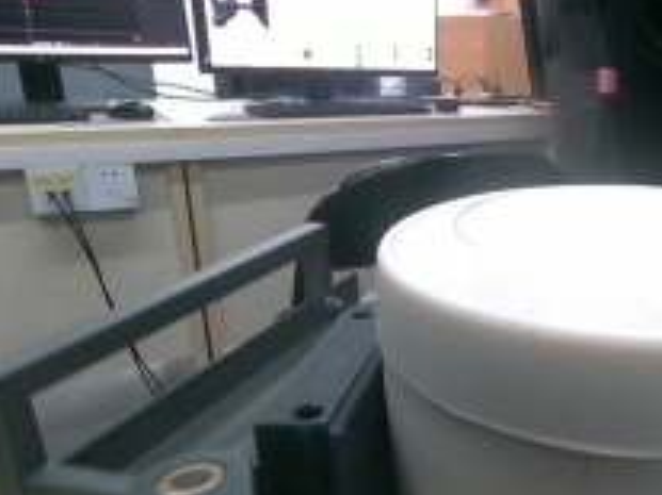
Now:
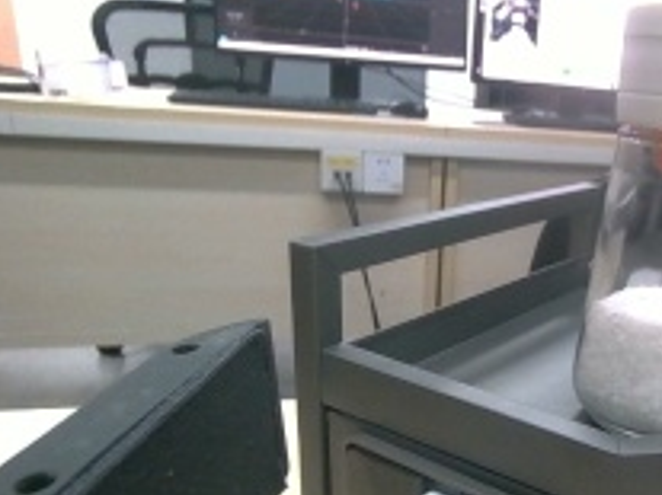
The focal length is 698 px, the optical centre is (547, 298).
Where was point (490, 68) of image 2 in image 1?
[221, 56]
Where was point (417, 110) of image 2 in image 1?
[140, 110]
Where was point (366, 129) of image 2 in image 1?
[78, 139]
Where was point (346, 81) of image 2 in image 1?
[43, 81]
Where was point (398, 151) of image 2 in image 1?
[124, 161]
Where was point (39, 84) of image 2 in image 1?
out of view
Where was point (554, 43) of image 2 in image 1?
[288, 24]
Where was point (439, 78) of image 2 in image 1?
[164, 70]
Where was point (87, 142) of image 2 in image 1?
out of view
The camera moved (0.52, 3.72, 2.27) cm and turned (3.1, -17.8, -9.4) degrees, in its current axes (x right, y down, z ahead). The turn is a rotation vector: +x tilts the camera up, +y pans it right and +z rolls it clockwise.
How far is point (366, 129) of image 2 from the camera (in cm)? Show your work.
Match in image 1: (78, 139)
Lens distortion: small
Without the rotation = (78, 139) rotated by (-3.1, 17.8, 9.4) degrees = (372, 149)
Parallax in y = 149 - 129 = 20 px
Pixels from centre = 149 - 298 = -149 px
Depth = (focal length * move down - pixels from centre * move ahead) / parallax = (698 * 3.72 - (-149) * 2.27) / 20 = (2596.56 - (-338.23)) / 20 = 2934.79 / 20 = 146.7 cm
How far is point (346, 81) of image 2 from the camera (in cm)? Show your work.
Match in image 1: (43, 81)
Lens distortion: small
Without the rotation = (43, 81) rotated by (-3.1, 17.8, 9.4) degrees = (355, 98)
Parallax in y = 98 - 81 = 17 px
Pixels from centre = 98 - 298 = -200 px
Depth = (focal length * move down - pixels from centre * move ahead) / parallax = (698 * 3.72 - (-200) * 2.27) / 17 = (2596.56 - (-454)) / 17 = 3050.56 / 17 = 179.4 cm
